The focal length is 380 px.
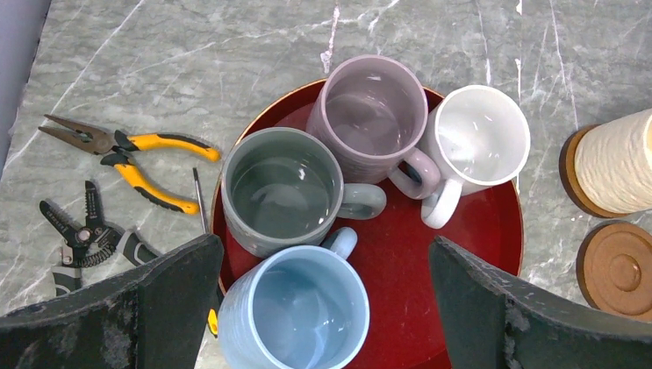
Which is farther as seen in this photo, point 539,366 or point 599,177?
point 599,177

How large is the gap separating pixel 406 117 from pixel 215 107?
0.189 metres

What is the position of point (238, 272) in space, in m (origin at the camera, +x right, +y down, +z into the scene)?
(-0.081, 0.081, 0.350)

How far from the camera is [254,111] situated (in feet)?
1.274

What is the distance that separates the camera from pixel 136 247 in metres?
0.338

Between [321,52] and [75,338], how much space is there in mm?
385

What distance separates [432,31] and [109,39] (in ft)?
1.122

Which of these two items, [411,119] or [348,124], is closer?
[411,119]

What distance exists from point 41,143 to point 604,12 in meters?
0.654

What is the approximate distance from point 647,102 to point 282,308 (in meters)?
0.502

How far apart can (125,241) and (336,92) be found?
23.5cm

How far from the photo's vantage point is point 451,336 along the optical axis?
11.7cm

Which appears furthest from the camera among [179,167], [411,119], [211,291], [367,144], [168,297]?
[367,144]

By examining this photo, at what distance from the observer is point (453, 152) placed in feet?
1.294

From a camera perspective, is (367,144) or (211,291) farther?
(367,144)

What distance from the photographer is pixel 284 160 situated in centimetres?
33.3

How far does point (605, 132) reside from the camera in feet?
1.253

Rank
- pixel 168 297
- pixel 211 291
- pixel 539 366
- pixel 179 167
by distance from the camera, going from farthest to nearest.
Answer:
pixel 179 167 → pixel 211 291 → pixel 168 297 → pixel 539 366

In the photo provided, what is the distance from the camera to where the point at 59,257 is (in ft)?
1.110

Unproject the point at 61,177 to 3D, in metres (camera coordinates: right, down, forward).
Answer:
(-0.242, -0.006, 0.352)

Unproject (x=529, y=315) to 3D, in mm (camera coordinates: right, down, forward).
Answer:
(39, 25, 71)

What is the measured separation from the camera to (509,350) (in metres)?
0.078

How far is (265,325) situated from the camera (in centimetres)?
32.8
